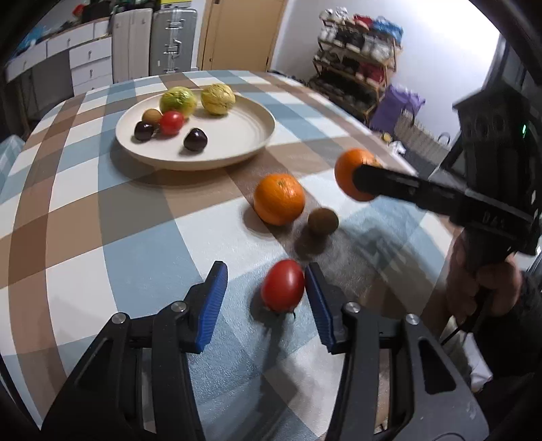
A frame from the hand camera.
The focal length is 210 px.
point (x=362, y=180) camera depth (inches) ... 4.8
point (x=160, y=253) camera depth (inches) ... 5.5
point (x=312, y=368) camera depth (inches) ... 4.3
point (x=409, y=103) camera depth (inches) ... 39.5
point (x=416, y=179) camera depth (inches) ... 4.1
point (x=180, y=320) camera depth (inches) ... 2.7
